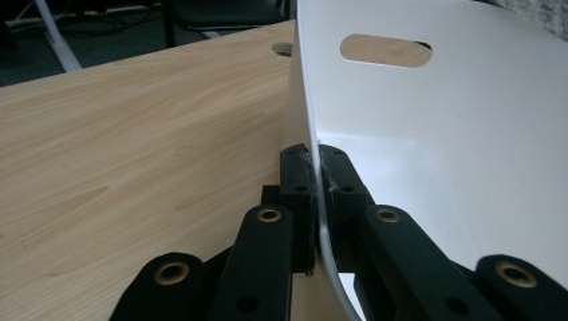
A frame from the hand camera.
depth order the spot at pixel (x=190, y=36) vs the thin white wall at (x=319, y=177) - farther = The spot at pixel (x=190, y=36).
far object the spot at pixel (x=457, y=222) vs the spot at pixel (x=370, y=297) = The spot at pixel (x=457, y=222).
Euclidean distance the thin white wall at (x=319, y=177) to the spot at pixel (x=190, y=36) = 1847mm.
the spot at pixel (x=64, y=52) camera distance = 1387mm.
